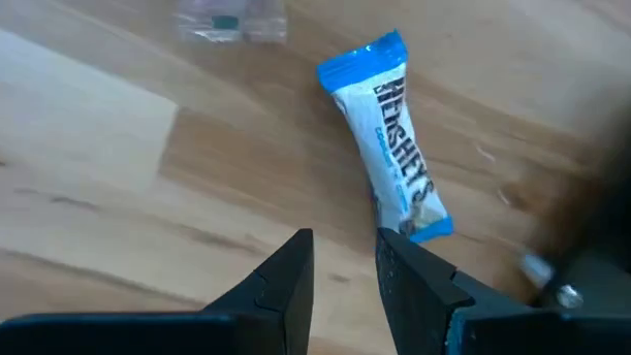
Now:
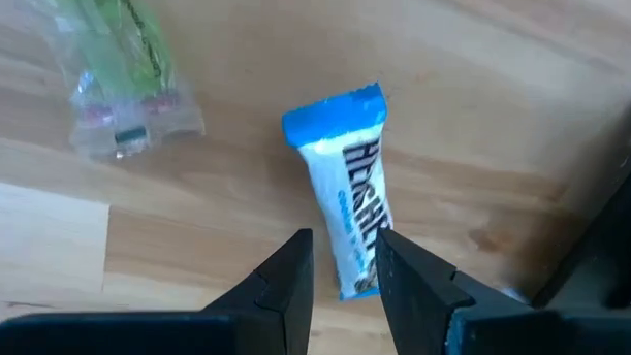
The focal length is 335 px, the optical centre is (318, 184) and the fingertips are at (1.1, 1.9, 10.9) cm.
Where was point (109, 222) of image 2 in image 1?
[174, 123]
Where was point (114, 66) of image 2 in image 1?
out of view
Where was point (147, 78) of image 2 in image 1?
out of view
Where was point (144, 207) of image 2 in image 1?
[209, 111]
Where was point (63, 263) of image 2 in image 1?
[118, 161]
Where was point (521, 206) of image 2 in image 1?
[552, 165]
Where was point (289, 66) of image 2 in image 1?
out of view
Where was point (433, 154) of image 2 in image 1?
[478, 96]
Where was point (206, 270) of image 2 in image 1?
[250, 189]
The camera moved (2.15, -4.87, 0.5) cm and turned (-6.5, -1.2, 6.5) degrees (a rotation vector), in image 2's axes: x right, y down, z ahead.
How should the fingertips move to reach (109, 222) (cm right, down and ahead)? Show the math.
In image 1: (174, 123)
Lens distortion: small
Without the rotation = (174, 123) rotated by (6.5, 1.2, -6.5) degrees = (171, 100)
Shift in y = 100 - 222 = -122 px
Pixels from centre = 100 - 184 = -84 px
Depth = (focal length * move down - pixels from centre * move ahead) / shift = (335 * (-4.87) - (-84) * 0.5) / (-122) = (-1631.45 - (-42)) / (-122) = -1589.45 / (-122) = 13.0 cm
Right of the camera = (x - centre x) * depth / focal length = (109 - 318) * 13.0 / 335 = -8.1 cm
Down from the camera = (y - centre y) * depth / focal length = (222 - 184) * 13.0 / 335 = 1.5 cm
From the fingertips = (right, down, depth) - fingertips = (-8.1, 1.5, 13.0) - (1.1, 1.9, 10.9) = (-9.2, -0.4, 2.1) cm
Between the fingers? no
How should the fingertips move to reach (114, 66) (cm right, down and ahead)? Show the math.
In image 1: out of view, so can't triangulate
Estimated depth ~ 10.4 cm
Right of the camera = (x - centre x) * depth / focal length = (114 - 318) * 10.4 / 335 = -6.3 cm
Down from the camera = (y - centre y) * depth / focal length = (66 - 184) * 10.4 / 335 = -3.7 cm
From the fingertips = (right, down, depth) - fingertips = (-6.3, -3.7, 10.4) - (1.1, 1.9, 10.9) = (-7.4, -5.6, -0.5) cm
Between the fingers? no
